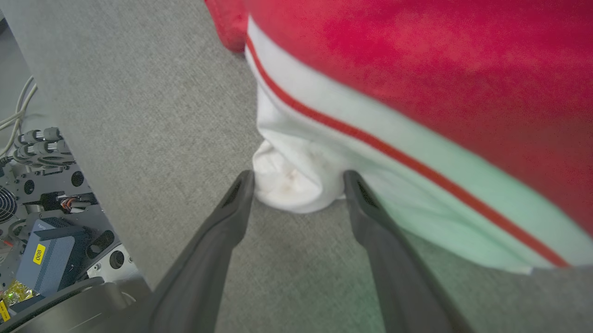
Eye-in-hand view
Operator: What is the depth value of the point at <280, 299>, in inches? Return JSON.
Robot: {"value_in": 4.0}
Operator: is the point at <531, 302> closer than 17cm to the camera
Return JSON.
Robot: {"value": true}
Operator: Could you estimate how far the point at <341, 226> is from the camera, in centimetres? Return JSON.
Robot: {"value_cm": 10.1}
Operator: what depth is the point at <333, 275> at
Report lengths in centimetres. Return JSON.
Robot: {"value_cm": 9.9}
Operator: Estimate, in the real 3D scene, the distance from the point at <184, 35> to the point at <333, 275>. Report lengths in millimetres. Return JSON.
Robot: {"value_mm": 145}
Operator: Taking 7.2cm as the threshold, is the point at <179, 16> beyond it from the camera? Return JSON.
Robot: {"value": true}
